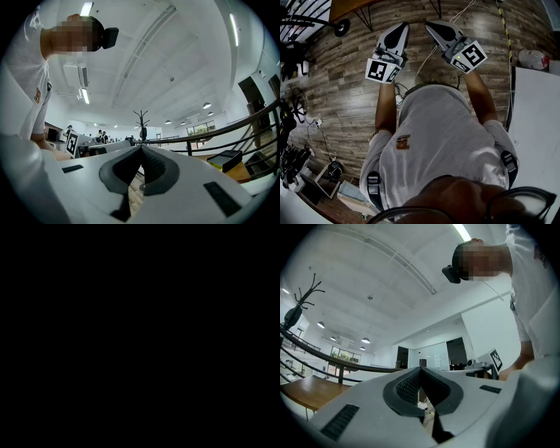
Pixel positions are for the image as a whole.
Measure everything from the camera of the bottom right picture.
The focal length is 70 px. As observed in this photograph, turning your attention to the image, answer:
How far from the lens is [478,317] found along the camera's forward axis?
1406mm

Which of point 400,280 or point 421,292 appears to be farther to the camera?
point 421,292

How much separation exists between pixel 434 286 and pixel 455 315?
5.995 ft

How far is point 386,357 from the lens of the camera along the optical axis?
4874 millimetres

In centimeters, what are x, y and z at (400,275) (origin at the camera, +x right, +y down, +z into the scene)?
(-86.0, -259.7, 218.4)

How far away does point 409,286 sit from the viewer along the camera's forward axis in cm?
271.5

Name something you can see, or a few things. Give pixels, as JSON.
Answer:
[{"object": "wooden tabletop", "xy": [311, 392]}]

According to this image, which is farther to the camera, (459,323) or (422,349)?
(422,349)

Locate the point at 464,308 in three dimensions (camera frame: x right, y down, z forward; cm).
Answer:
(130.6, -81.6, 168.7)

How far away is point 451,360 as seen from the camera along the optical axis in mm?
4302

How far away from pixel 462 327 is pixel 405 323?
12.064 feet

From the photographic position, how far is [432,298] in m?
2.868

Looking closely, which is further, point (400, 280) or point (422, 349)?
point (422, 349)

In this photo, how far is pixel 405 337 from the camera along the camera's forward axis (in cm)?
327.4

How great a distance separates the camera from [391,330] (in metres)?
4.869

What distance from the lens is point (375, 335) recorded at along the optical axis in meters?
6.249

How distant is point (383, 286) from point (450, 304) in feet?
10.373

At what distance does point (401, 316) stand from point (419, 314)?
1.816m
